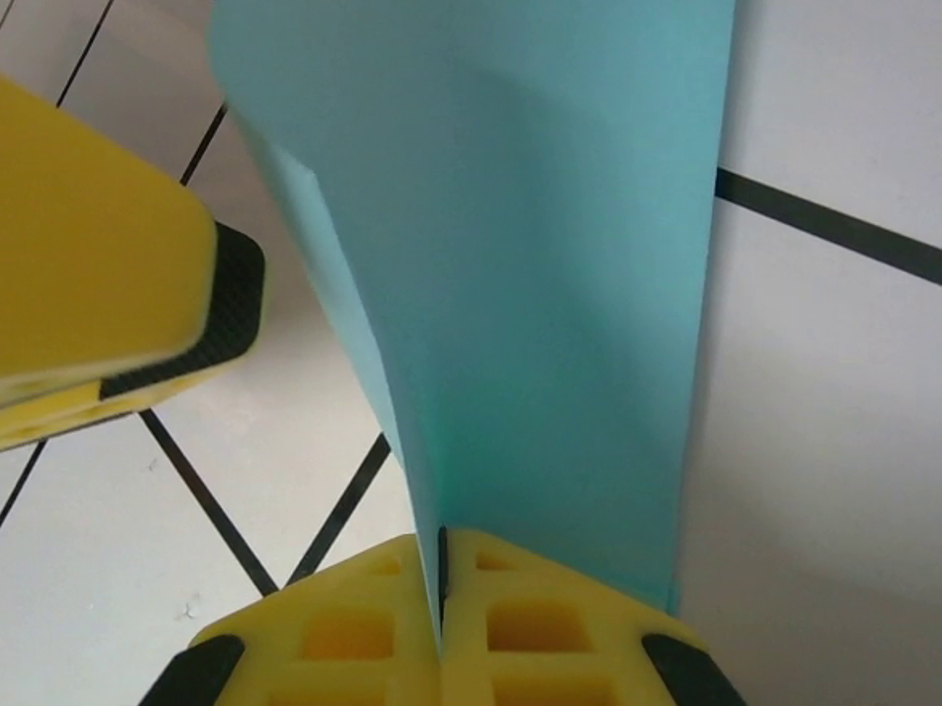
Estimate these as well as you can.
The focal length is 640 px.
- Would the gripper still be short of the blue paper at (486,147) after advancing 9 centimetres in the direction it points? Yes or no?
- no
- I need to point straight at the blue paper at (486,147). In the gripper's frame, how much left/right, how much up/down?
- right by 0.8 centimetres, up by 5.2 centimetres
